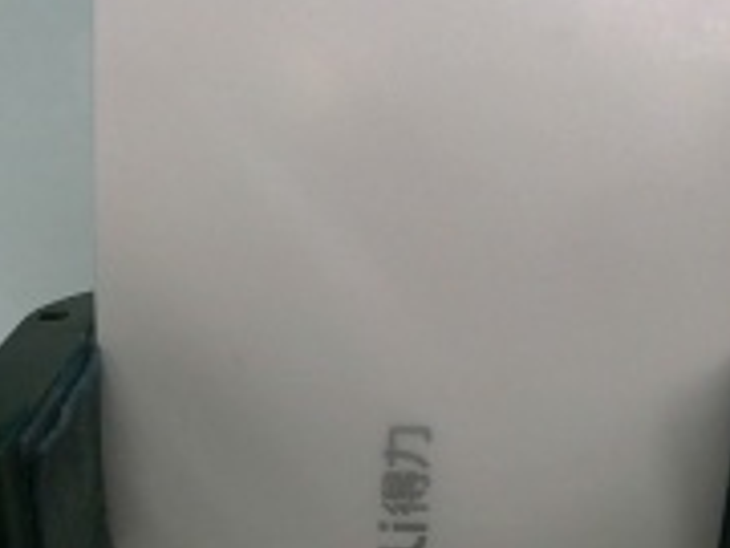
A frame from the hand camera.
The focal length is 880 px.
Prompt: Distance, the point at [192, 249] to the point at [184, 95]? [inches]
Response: 0.6 inches

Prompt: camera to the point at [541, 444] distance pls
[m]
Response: 0.084 meters

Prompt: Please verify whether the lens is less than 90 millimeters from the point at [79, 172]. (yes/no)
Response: no

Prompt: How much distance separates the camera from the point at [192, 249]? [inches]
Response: 3.3 inches

